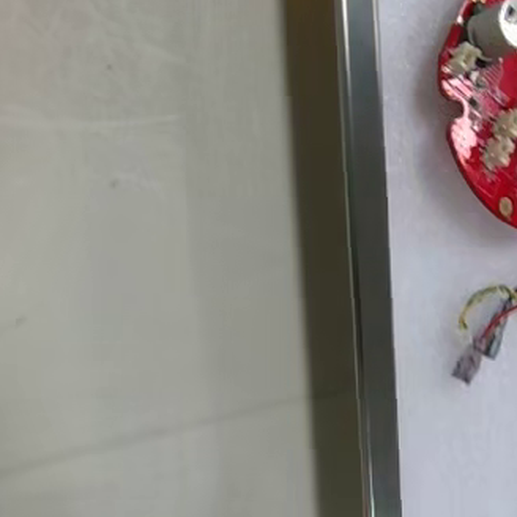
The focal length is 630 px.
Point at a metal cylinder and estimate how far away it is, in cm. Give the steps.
Location: (508, 26)
Edges: (493, 5), (513, 52)
Apparent span = √((513 - 493)² + (52 - 5)²) = 51 px
Physical span ≈ 1.5 cm
Distance = focal length · physical span / apparent span = 630 · 1.5 / 51 = 18.5 cm
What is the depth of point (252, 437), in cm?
20.8
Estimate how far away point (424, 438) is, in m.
0.240
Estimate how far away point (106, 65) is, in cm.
16.8
